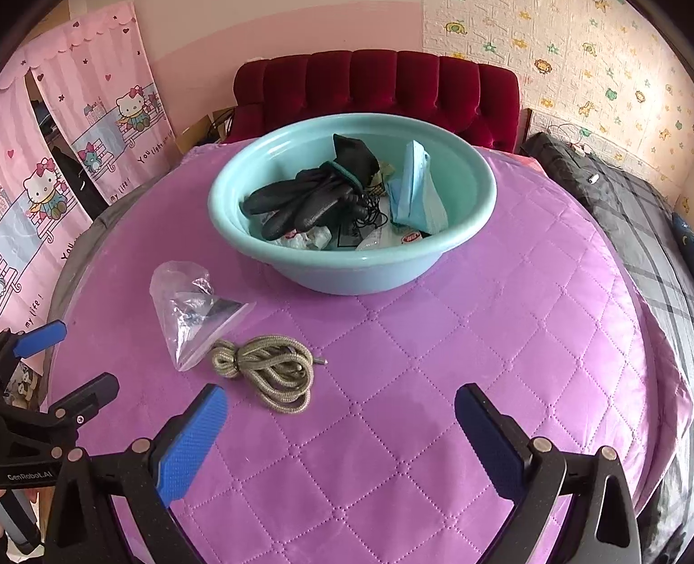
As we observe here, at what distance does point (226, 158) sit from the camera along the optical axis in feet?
1.502

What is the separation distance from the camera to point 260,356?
0.662 ft

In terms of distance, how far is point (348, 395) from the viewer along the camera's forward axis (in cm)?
20.6

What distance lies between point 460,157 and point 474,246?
3.89 inches

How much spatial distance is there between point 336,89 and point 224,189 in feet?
3.282

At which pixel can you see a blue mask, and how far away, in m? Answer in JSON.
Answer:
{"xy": [416, 192], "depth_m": 0.247}

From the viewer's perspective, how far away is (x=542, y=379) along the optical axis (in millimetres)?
186

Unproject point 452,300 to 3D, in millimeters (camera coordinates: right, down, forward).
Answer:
(100, 16, 247)

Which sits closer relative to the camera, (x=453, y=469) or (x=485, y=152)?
(x=453, y=469)

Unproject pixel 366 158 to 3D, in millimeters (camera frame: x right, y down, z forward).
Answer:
(21, -131, 273)

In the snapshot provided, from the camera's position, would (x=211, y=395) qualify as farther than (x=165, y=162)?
No

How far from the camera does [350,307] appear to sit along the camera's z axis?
0.838ft

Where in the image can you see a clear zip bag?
(191, 309)

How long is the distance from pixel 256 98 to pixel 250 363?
4.039ft

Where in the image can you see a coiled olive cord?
(267,367)

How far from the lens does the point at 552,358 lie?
0.639 feet

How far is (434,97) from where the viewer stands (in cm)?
90.1

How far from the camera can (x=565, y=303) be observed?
22.5 cm

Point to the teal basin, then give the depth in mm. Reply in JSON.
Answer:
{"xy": [461, 228], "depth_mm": 172}

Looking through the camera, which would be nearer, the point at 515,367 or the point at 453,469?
the point at 453,469

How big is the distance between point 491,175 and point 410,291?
136mm
